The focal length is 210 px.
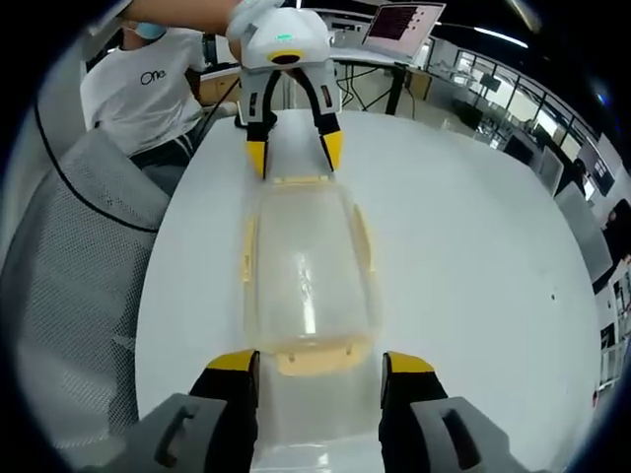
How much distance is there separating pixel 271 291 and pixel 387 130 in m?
0.380

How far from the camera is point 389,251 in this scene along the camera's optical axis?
19.8 centimetres

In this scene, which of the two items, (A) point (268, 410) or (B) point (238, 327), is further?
(B) point (238, 327)

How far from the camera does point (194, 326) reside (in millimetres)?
148

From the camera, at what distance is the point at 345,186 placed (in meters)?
0.243

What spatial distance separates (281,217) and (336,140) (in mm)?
104

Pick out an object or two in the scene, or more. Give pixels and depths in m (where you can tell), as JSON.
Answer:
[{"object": "end latch", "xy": [315, 357], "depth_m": 0.136}, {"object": "laptop", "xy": [399, 22]}, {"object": "container", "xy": [306, 266], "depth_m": 0.184}, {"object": "white shirt", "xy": [148, 79]}]

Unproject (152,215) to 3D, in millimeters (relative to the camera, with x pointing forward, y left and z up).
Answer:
(207, 217, 49)

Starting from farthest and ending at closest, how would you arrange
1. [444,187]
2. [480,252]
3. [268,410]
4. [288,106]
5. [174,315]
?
[288,106]
[444,187]
[480,252]
[174,315]
[268,410]

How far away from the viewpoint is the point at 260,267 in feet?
0.595

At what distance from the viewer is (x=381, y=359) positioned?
0.145 meters

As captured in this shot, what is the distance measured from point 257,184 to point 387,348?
0.226 meters

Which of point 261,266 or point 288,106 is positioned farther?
point 288,106

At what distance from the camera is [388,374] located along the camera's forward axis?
0.081m

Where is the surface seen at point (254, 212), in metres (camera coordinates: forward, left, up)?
(0.215, 0.067, 0.043)

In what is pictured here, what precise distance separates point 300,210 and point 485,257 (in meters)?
0.240

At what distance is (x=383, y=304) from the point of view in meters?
0.169

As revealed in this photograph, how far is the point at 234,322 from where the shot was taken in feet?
0.504
